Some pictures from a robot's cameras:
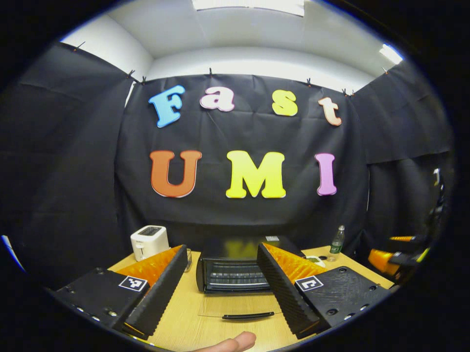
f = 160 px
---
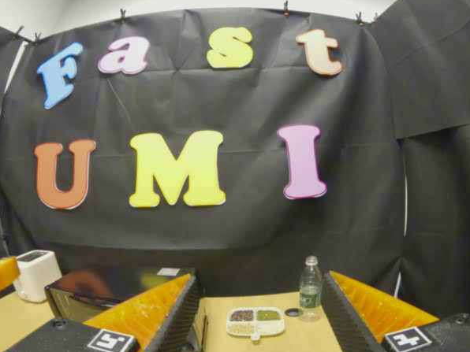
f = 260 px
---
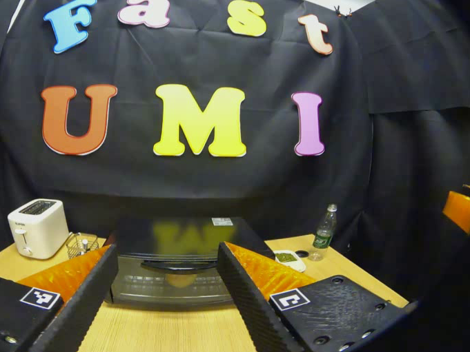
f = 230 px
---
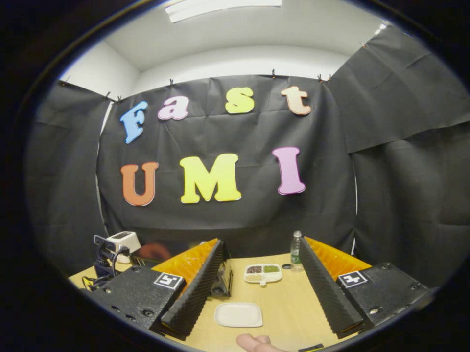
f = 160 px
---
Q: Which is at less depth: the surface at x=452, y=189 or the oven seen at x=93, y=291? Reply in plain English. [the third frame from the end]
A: The oven seen at x=93, y=291 is the nearer one.
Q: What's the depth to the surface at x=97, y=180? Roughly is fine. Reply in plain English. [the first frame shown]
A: The surface at x=97, y=180 sits about 587 millimeters away.
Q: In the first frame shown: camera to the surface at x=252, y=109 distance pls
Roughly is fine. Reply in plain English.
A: Approximately 900 millimeters.
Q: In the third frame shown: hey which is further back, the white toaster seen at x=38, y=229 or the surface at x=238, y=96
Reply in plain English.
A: That's the surface at x=238, y=96.
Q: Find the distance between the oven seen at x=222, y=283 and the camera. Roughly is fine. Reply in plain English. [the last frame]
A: It's roughly 403 millimeters from the lens.
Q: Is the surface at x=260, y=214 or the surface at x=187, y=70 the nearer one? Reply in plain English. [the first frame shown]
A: The surface at x=260, y=214 is the nearer one.
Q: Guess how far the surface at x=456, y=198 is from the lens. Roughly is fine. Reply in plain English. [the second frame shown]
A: Its depth is about 591 millimeters.
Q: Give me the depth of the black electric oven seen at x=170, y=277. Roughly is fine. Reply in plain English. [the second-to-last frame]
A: It's roughly 355 millimeters from the lens.
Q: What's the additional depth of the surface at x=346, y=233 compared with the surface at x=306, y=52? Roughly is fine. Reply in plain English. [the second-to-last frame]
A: That's about 138 millimeters.
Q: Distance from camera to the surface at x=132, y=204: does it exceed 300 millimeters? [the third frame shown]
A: Yes.
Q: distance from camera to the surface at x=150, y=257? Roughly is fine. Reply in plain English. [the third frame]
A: The surface at x=150, y=257 sits about 326 millimeters away.
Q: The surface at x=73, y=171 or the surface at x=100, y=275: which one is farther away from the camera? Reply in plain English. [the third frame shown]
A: My answer is the surface at x=73, y=171.
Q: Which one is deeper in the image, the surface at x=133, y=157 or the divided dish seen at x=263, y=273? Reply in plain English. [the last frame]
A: The surface at x=133, y=157 is further.
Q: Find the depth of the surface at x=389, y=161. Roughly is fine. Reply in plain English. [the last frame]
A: Roughly 487 millimeters.
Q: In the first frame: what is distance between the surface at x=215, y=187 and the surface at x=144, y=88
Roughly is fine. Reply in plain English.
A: Just about 990 millimeters.
